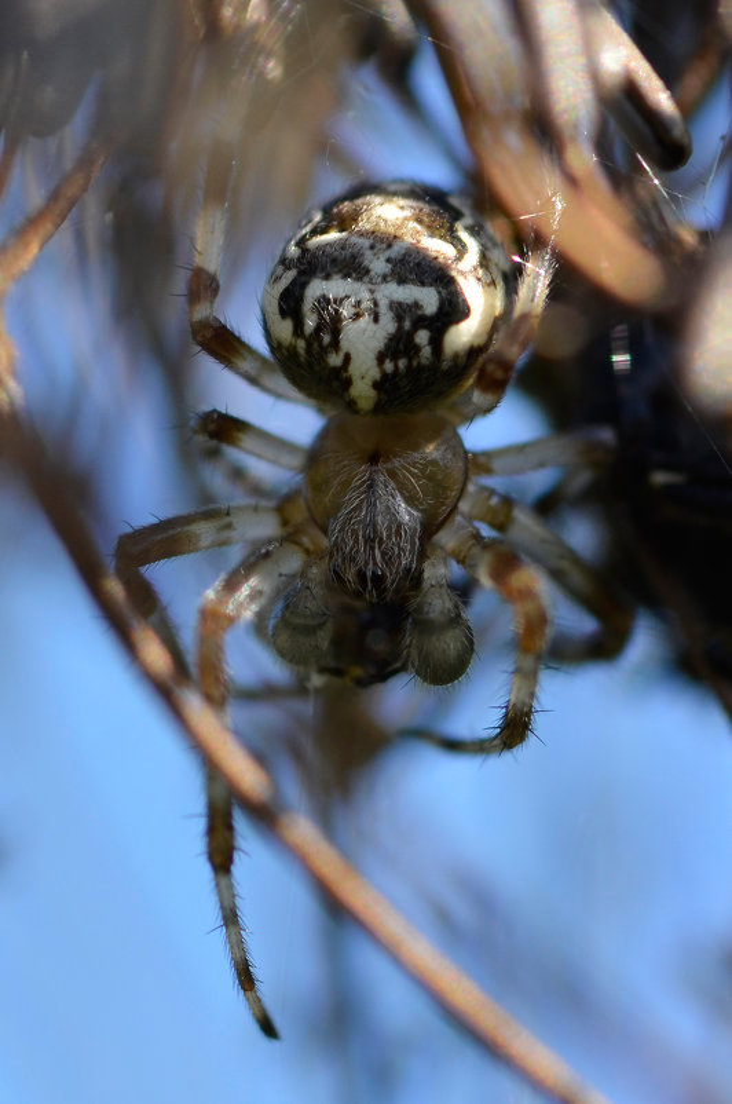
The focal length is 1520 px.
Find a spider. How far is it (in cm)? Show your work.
Position in the image: (379, 471)
Edges: (275, 1035), (413, 189)
Apparent size = sqrt((413 - 275)^2 + (1035 - 189)^2) = 857 px
Physical size ≈ 2.1 cm
Depth = focal length * physical size / apparent size = 1520 * 2.1 / 857 = 3.7 cm
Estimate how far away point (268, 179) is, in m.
0.040
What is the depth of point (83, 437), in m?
0.042
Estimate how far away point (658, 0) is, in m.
0.036
